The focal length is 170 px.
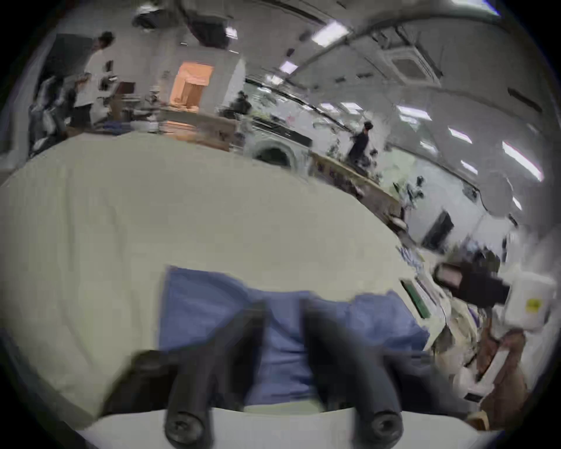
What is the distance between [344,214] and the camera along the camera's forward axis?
78.8 centimetres

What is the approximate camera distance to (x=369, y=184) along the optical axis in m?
1.699

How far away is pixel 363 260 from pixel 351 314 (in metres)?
0.247

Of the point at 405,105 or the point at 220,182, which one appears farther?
the point at 405,105

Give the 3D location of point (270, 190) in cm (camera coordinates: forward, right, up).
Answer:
(65.7, -4.3, 13.9)

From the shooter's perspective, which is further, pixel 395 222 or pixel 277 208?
pixel 395 222

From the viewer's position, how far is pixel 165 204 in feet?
1.035

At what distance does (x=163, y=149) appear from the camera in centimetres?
64.1

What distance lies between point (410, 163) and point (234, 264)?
5.569m

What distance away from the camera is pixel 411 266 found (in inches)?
24.48

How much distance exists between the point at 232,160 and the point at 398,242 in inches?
44.06

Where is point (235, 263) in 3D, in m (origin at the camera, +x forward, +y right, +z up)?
(0.271, -0.078, -0.065)

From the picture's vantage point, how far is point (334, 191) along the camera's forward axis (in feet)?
4.176

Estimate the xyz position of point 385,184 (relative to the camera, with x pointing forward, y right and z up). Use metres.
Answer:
(4.451, 3.270, 1.274)

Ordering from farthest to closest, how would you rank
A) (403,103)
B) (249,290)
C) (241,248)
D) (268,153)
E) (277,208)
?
(403,103)
(268,153)
(277,208)
(241,248)
(249,290)

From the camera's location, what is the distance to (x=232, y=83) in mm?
4224

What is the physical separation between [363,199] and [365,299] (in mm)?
4514

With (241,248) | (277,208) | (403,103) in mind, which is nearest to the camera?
(241,248)

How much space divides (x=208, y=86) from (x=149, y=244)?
645.3 centimetres

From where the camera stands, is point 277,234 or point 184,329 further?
point 277,234

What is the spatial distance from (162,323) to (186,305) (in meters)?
0.040

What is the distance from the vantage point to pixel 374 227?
0.872 m

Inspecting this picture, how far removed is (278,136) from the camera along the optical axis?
4.182 ft
